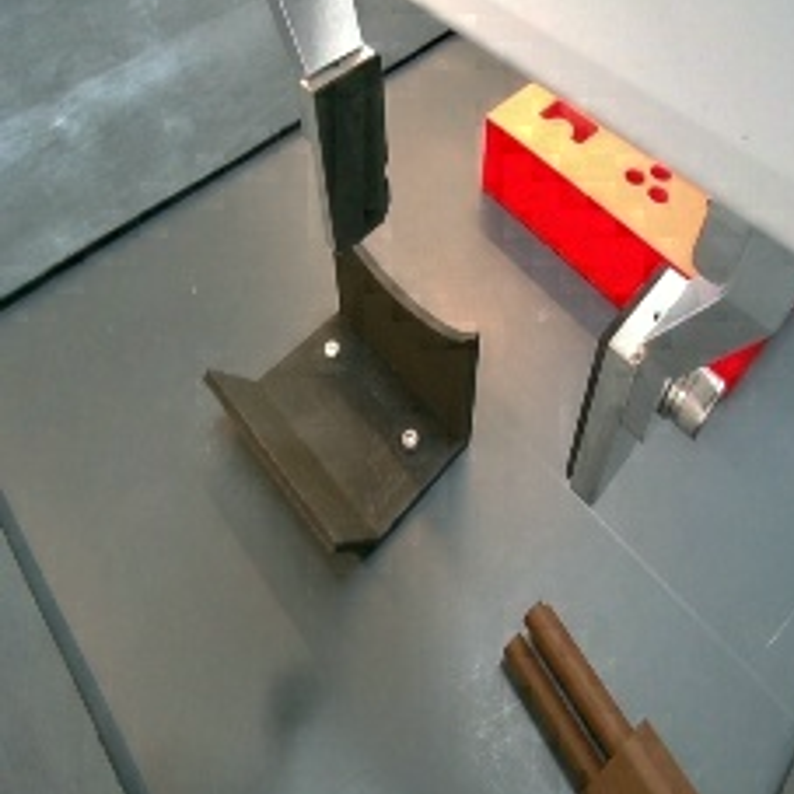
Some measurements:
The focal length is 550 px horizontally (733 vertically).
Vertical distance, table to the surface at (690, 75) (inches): 9.8
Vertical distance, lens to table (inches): 11.1
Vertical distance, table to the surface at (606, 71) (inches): 9.6
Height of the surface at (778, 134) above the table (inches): 9.8
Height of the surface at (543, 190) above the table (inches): 1.2
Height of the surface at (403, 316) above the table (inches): 2.0
